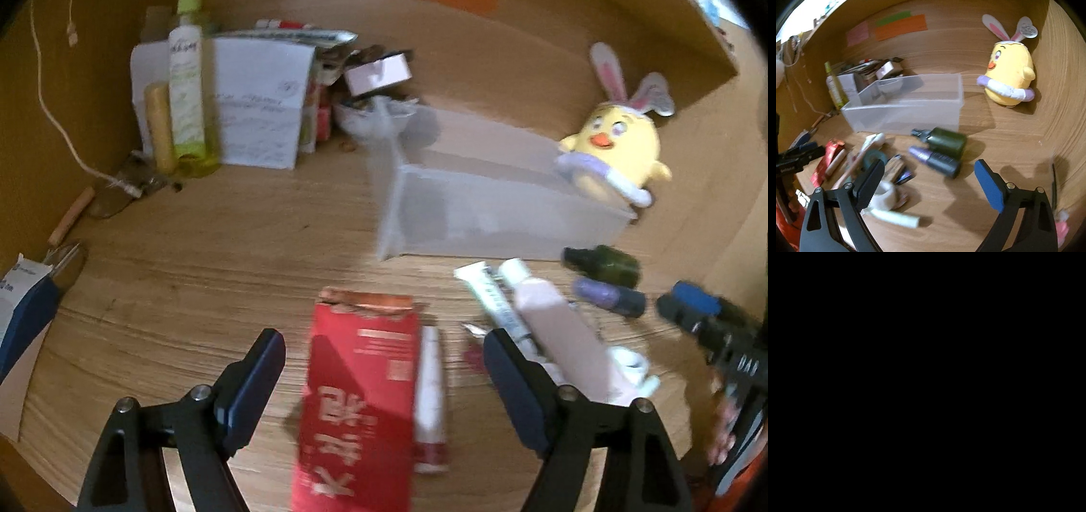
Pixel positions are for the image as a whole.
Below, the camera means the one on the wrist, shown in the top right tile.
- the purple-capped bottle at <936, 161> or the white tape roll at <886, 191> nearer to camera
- The white tape roll is closer.
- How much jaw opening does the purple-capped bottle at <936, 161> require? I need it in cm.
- That'd be about 2.3 centimetres.
